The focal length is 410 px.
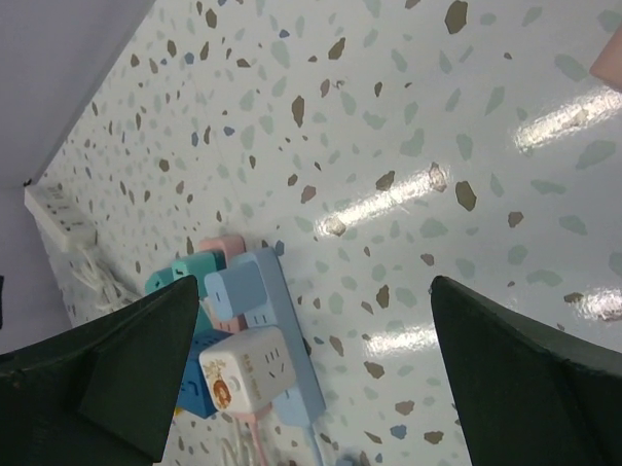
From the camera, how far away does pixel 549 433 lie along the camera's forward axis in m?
0.072

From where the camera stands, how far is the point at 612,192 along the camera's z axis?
218 mm

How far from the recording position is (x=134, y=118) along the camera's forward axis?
50.5 centimetres

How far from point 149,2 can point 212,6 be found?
11.2 cm

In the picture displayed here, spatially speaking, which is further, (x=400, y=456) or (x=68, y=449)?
(x=400, y=456)

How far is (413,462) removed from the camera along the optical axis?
1.112ft

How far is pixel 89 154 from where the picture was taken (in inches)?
23.66

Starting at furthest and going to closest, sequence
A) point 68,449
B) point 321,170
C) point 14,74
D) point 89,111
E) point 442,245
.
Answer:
point 89,111
point 14,74
point 321,170
point 442,245
point 68,449

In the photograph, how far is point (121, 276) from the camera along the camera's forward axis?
24.15 inches

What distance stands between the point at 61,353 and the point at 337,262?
0.278 metres

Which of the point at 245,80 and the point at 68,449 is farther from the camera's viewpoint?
the point at 245,80

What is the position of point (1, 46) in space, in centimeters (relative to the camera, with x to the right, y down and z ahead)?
(-34.9, -21.0, 45.9)

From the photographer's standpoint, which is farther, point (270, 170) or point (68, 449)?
point (270, 170)

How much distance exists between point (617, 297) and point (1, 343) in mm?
927

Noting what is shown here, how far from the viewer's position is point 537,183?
24.0 centimetres

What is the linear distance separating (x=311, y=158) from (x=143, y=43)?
0.893 feet

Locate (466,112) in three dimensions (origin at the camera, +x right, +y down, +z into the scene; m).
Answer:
(0.100, -0.077, 0.258)

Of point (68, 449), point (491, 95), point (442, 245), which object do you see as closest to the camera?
point (68, 449)

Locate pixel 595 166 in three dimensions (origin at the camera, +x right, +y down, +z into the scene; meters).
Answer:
(0.158, -0.037, 0.220)

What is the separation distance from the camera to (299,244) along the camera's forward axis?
37.2cm

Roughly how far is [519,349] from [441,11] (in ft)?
0.795

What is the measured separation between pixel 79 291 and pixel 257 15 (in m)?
0.615

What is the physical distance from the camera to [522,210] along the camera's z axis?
24.8 centimetres
